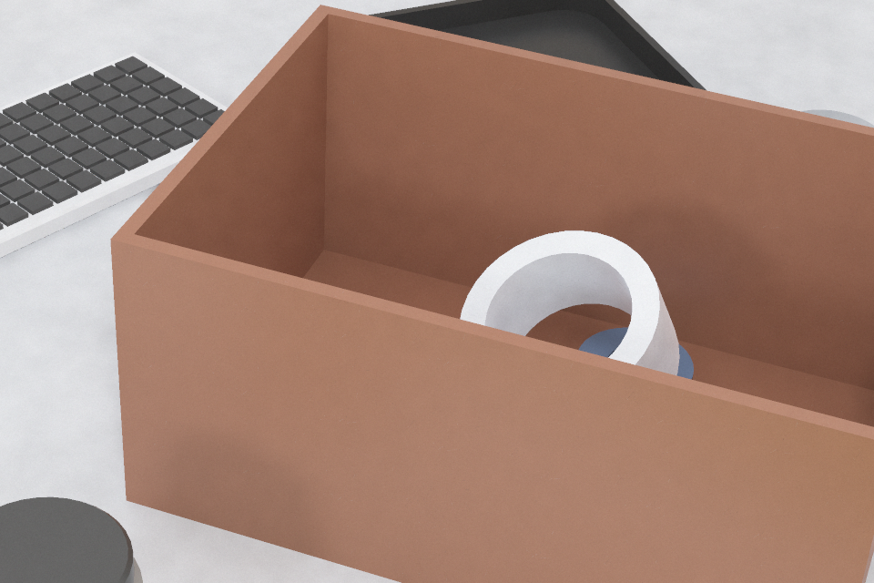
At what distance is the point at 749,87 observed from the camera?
143.6 centimetres

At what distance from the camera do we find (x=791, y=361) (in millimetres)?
1165

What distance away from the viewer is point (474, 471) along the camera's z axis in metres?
0.954

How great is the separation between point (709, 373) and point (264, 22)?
1.628ft

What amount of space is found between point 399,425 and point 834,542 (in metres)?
0.212

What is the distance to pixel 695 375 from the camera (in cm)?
115.9

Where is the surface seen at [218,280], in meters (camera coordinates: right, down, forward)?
(-0.104, -0.005, 0.944)

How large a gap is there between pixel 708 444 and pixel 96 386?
0.395m

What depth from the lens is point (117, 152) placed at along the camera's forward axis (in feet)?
4.253

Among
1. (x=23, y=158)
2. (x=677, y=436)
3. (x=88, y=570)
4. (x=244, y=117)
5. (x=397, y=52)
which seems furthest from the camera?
(x=23, y=158)

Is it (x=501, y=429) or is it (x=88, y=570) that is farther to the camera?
(x=501, y=429)

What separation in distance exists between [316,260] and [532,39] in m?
0.326

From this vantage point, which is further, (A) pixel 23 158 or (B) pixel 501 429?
(A) pixel 23 158

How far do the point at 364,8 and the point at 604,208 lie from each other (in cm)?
41.8

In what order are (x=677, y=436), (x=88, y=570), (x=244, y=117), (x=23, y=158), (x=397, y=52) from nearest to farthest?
(x=88, y=570)
(x=677, y=436)
(x=244, y=117)
(x=397, y=52)
(x=23, y=158)

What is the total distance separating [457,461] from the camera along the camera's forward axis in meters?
0.955

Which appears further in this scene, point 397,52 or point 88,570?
point 397,52

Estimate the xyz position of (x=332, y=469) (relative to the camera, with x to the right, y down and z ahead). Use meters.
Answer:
(-0.052, 0.089, 0.988)

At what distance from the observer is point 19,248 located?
1230mm

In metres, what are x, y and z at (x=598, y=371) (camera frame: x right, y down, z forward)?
(0.073, 0.036, 0.894)

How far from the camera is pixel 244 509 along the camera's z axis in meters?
1.026

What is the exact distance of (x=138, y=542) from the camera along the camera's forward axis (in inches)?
40.54

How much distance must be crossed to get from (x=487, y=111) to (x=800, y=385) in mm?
243
